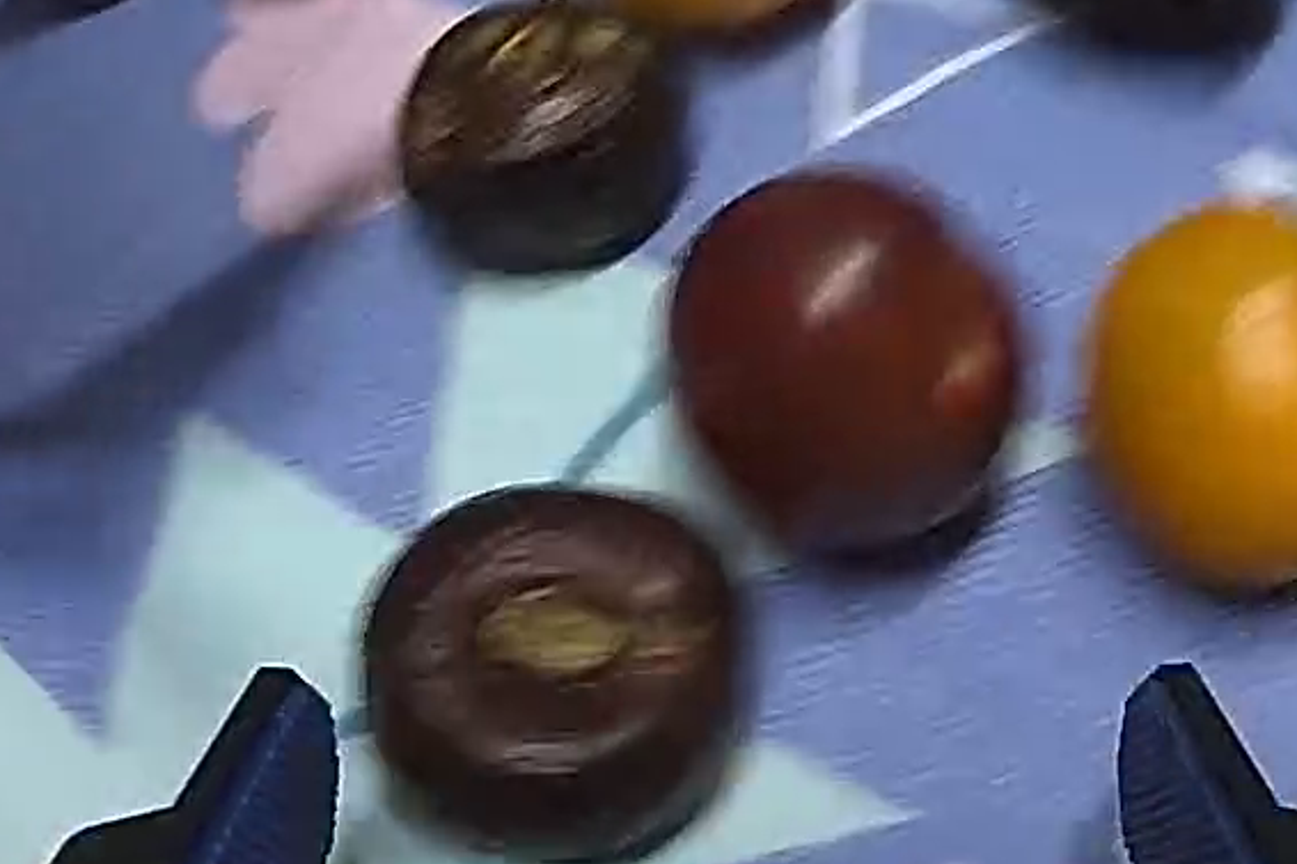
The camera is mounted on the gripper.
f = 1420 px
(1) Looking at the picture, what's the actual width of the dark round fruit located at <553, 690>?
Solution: Approximately 3.9 centimeters.
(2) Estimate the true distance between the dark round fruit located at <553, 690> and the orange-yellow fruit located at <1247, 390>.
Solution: About 7.3 centimeters, straight-line.
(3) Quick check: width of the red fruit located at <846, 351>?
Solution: Best guess: 3.5 centimeters.
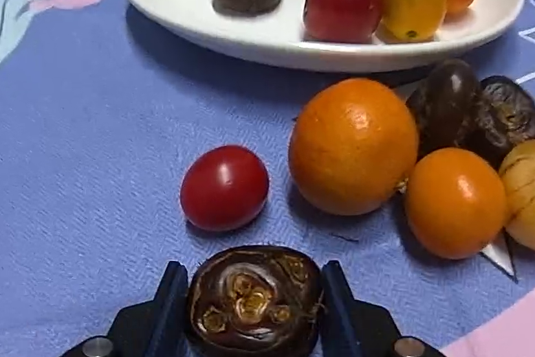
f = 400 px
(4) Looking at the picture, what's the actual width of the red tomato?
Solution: Approximately 3.1 centimeters.
